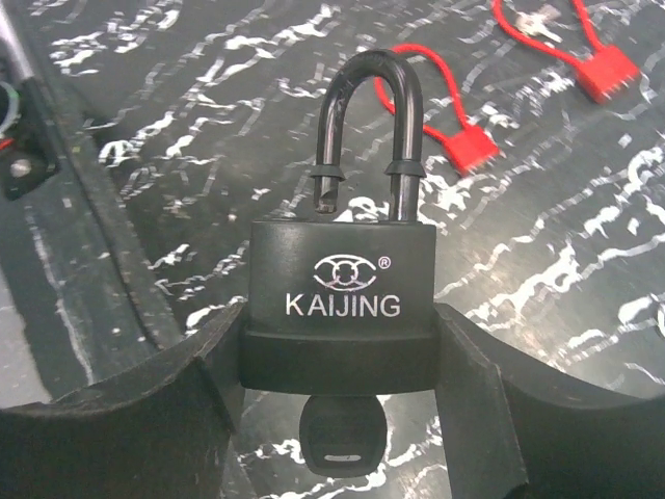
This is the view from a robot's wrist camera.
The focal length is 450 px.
Depth to the point at column 607, row 341, please. I need it in centimeters. Roughly is fine. Number only. 33
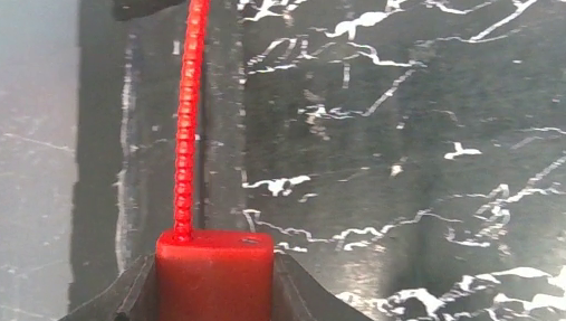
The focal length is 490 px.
Depth to the point at column 418, row 203, please. I need it in centimeters. Roughly is fine. Number only. 28
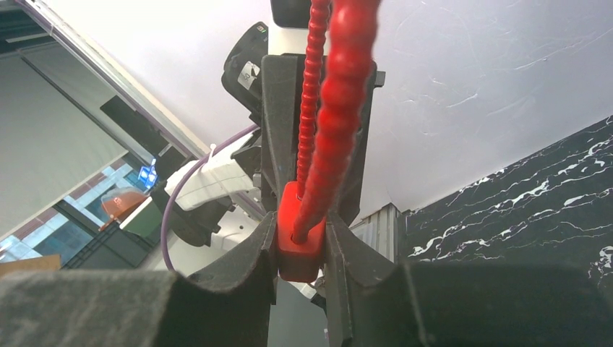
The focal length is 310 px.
Depth to the point at column 526, row 199, please. I need it in centimeters. Roughly is fine. Number only. 52
